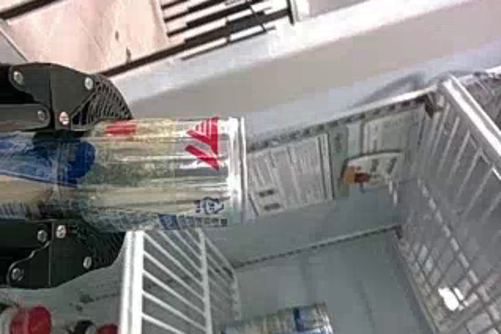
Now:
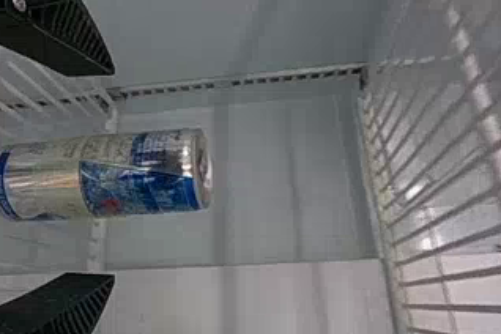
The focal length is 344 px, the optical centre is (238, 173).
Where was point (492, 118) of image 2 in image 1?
[479, 288]
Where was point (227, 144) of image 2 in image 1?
[315, 288]
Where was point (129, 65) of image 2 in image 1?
[248, 249]
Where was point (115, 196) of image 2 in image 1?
out of view
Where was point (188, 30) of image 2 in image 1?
[287, 228]
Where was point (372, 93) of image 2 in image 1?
[409, 242]
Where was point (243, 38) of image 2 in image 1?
[320, 225]
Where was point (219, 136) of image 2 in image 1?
[308, 282]
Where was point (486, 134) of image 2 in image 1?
[479, 296]
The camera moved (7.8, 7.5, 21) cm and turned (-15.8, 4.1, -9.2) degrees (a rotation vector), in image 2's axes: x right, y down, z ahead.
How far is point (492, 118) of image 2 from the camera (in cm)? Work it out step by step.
Match in image 1: (479, 288)
Lens distortion: small
With the camera's turn undone = (479, 288) rotated by (15.8, -4.1, 9.2) degrees = (419, 218)
Disparity in y = 218 - 118 = 100 px
Pixels from centre = 218 - 173 = 45 px
Depth = (focal length * move down - pixels from centre * move ahead) / disparity = (344 * 7.5 - 45 * 21) / 100 = (2580 - 945) / 100 = 1635 / 100 = 16.4 cm
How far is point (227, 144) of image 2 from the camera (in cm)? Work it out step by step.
Match in image 1: (315, 288)
Lens distortion: small
With the camera's turn undone = (315, 288) rotated by (15.8, -4.1, 9.2) degrees = (275, 197)
Disparity in y = 197 - 144 = 53 px
Pixels from centre = 197 - 173 = 24 px
Depth = (focal length * move down - pixels from centre * move ahead) / disparity = (344 * 7.5 - 24 * 21) / 53 = (2580 - 504) / 53 = 2076 / 53 = 39.2 cm
